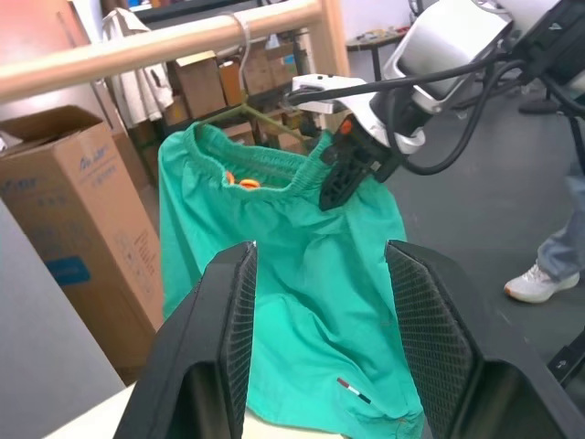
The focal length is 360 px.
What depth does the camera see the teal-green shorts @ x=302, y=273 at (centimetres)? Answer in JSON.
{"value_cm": 38.5}

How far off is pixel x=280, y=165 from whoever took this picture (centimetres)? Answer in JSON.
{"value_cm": 36.5}

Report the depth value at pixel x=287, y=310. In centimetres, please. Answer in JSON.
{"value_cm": 38.7}

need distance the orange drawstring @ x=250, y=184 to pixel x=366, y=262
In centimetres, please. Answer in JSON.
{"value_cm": 14.1}

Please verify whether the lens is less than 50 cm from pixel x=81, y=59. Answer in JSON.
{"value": true}

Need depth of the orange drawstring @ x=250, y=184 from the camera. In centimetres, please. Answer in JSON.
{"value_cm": 37.6}

